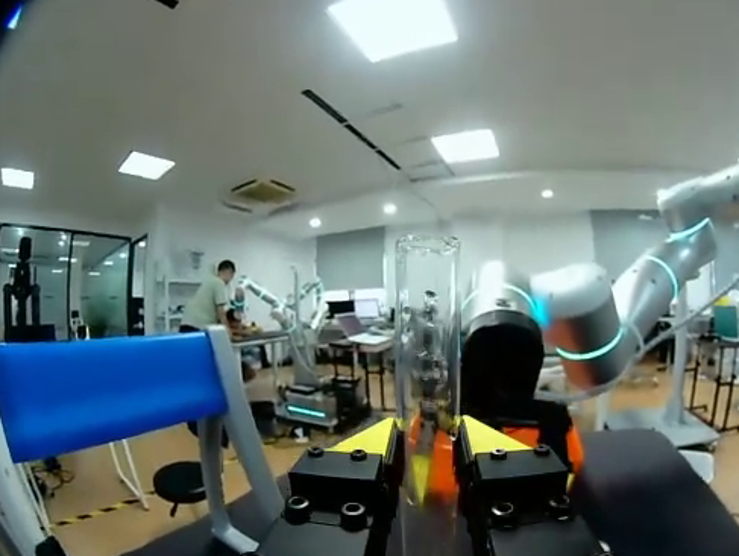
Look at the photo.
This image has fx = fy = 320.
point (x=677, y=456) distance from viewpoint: 29.4 centimeters.
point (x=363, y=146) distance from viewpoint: 312.4 centimeters.
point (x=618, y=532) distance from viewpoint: 20.1 centimeters.
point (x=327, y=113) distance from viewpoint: 246.6 centimeters.
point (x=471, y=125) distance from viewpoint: 262.3 centimeters.
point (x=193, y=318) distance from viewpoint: 248.3 centimeters.
